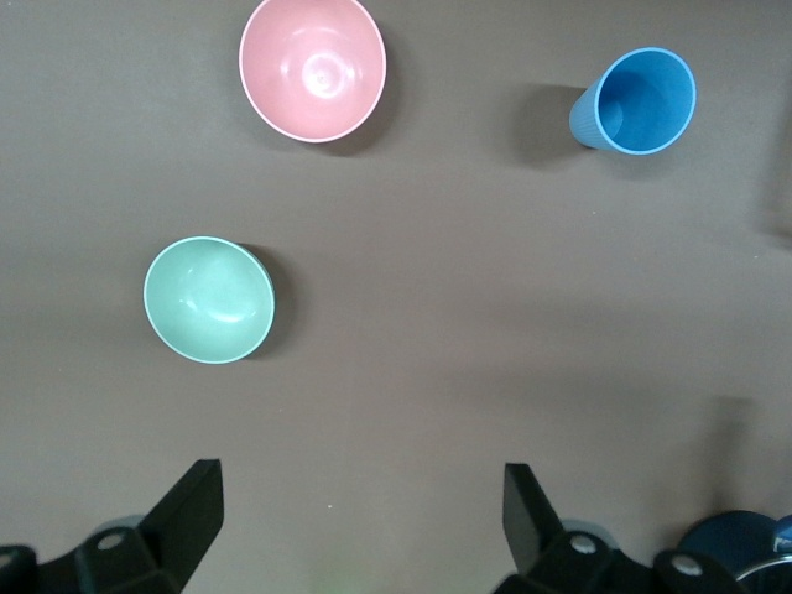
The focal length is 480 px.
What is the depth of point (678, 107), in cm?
41.1
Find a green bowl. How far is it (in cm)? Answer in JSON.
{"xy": [207, 290], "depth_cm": 54.0}
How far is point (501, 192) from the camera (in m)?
0.514
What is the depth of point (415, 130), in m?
0.502
